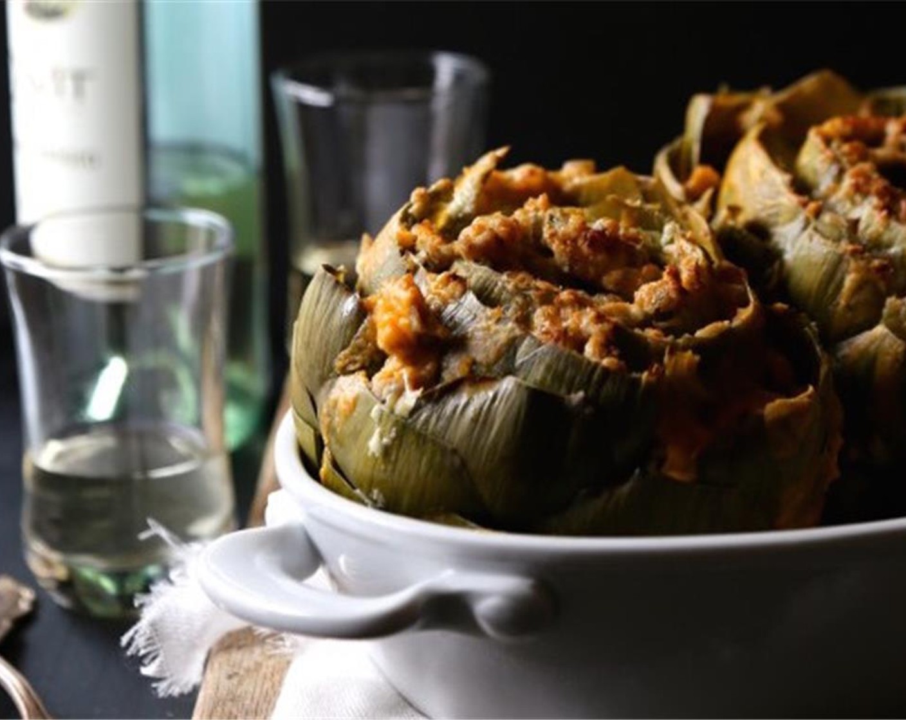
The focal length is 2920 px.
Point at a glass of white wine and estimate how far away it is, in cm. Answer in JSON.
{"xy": [369, 145], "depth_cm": 85.0}
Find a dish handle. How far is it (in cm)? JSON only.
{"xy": [327, 612], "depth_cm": 53.2}
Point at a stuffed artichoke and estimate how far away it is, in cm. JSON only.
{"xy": [563, 368], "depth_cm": 54.0}
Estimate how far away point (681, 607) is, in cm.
53.9
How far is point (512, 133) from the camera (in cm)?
97.9
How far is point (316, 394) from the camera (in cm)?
56.8
